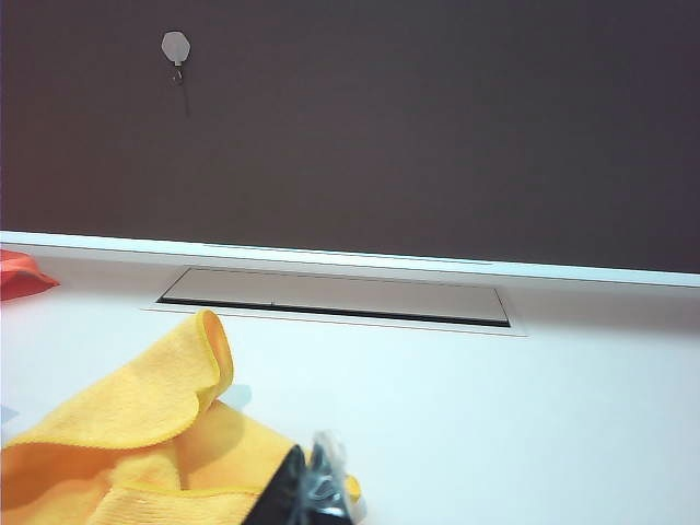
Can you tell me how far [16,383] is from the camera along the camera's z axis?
1.297ft

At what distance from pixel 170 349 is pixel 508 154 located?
41.7 cm

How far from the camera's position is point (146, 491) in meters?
0.268

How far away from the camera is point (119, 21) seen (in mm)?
535

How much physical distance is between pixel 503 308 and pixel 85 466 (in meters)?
0.415

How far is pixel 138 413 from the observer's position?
31.2cm

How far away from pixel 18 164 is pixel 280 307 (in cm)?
38.0

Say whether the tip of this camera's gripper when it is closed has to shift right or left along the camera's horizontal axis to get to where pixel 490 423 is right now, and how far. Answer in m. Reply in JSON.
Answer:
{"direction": "right", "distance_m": 0.109}

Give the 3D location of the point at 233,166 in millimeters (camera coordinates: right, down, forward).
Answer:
(-146, -112, 591)

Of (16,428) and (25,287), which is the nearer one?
(16,428)

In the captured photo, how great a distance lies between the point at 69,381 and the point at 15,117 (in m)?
0.363

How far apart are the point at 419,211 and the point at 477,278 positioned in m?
0.111

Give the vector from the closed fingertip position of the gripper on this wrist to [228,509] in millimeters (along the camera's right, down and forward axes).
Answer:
(-58, 93, 165)

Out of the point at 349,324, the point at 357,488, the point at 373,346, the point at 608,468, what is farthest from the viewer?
the point at 349,324

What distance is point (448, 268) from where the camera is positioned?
0.628 m

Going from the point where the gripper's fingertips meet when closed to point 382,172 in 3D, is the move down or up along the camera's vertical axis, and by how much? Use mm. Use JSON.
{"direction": "up", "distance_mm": 141}

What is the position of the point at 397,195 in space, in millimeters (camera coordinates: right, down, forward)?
(49, -78, 593)

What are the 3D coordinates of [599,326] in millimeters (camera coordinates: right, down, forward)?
(253, 68, 519)

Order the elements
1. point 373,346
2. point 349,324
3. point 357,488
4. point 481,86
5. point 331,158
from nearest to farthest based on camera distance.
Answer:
point 357,488 → point 373,346 → point 349,324 → point 481,86 → point 331,158

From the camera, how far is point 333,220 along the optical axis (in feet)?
2.003

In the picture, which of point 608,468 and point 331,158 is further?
point 331,158

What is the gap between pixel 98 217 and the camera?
2.063 feet

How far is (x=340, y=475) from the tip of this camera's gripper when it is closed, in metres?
0.245

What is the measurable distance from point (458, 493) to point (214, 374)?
169 millimetres

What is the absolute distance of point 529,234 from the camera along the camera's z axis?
60.3cm

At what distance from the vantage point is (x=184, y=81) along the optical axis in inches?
21.91

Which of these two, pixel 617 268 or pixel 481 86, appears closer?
pixel 481 86
